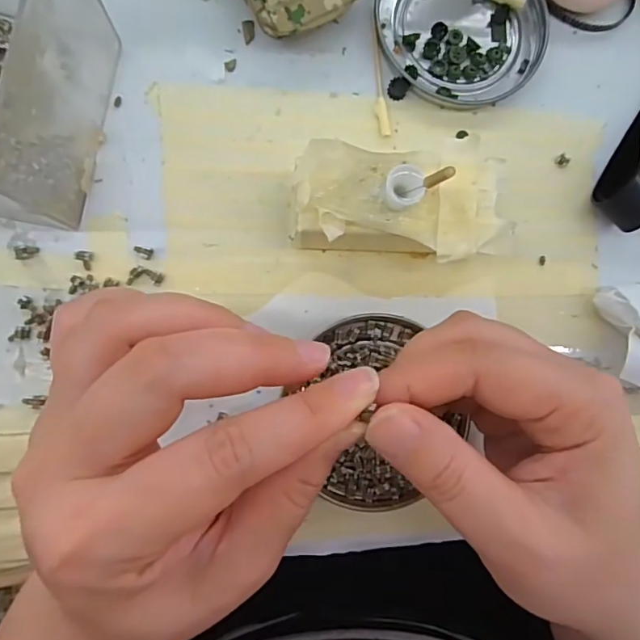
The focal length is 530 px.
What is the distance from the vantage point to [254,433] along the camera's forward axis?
13.3 cm

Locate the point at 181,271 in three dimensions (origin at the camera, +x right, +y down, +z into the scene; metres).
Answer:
(-0.057, -0.020, 0.229)

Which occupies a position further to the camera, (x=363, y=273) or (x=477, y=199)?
(x=363, y=273)

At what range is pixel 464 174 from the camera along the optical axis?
0.20 m

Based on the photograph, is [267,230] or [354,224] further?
[267,230]

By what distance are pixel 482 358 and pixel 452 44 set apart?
16.4 cm

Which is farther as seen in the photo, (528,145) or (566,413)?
(528,145)

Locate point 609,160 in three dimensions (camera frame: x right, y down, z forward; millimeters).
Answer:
(137, -76, 239)

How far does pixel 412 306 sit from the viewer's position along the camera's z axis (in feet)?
0.75

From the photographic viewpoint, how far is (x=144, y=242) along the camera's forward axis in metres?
0.23

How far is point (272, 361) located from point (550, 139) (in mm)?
182

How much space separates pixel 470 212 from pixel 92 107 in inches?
6.43

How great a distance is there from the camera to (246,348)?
0.463 ft

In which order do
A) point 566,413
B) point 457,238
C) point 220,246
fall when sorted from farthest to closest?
1. point 220,246
2. point 457,238
3. point 566,413

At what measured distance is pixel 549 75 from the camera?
0.24 meters

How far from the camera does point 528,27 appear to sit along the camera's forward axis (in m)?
0.24

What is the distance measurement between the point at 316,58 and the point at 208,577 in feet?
0.69

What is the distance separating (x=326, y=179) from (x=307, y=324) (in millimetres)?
62

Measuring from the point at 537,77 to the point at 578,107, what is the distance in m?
0.02

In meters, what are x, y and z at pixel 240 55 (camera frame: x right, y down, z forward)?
(-0.035, -0.117, 0.239)

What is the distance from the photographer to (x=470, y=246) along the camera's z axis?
0.654ft

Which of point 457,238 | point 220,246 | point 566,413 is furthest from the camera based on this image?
point 220,246

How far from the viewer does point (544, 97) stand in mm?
242
